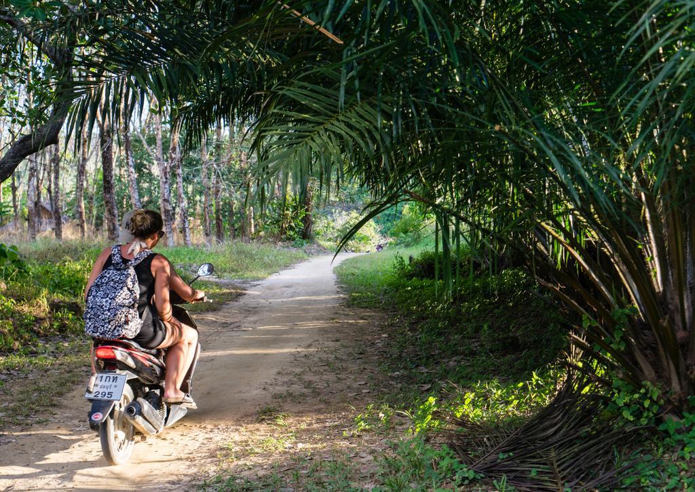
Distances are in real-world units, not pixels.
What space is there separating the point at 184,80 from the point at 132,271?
1835 mm

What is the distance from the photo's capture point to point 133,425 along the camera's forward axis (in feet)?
14.1

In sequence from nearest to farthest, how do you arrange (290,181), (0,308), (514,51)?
(290,181) < (514,51) < (0,308)

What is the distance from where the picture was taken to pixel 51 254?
1311 centimetres

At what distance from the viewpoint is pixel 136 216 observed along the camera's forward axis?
14.4 feet

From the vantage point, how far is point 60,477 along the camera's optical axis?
3.97 meters

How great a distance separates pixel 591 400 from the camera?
3.90 meters

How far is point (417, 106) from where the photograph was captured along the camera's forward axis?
12.8 feet

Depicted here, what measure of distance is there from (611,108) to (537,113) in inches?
16.0

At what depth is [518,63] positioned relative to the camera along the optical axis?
4109 mm

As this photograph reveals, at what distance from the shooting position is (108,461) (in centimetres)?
407

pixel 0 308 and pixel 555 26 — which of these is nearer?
pixel 555 26

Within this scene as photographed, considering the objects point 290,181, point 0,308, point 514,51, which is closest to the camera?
point 290,181

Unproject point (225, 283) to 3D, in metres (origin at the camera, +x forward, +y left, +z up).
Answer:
(14.67, 2.88, -0.88)

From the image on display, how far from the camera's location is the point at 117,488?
12.5 feet

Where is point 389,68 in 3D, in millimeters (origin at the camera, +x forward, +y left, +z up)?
(3535, -237, 1012)

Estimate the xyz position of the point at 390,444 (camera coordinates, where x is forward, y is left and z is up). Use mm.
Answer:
(4297, -298, -1375)

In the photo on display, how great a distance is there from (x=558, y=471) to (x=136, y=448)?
9.61 ft

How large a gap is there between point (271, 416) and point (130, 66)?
308 centimetres

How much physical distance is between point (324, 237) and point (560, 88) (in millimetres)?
31416

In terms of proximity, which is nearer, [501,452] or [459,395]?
[501,452]

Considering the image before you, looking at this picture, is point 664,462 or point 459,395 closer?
point 664,462

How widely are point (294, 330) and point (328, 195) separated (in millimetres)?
5760
